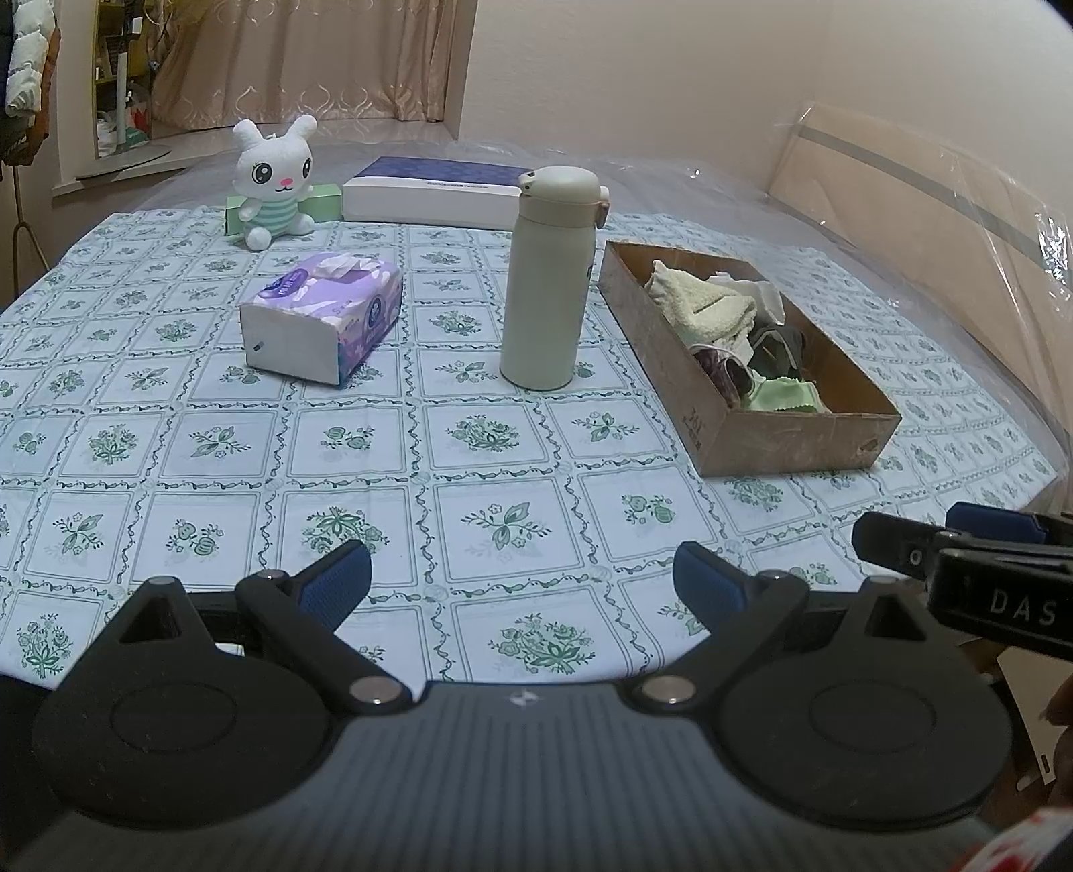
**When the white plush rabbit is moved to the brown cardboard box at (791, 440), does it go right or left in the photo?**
right

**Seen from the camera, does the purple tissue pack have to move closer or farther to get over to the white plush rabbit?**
farther

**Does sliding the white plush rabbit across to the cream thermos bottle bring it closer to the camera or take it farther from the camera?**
closer

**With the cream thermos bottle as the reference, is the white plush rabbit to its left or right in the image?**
left

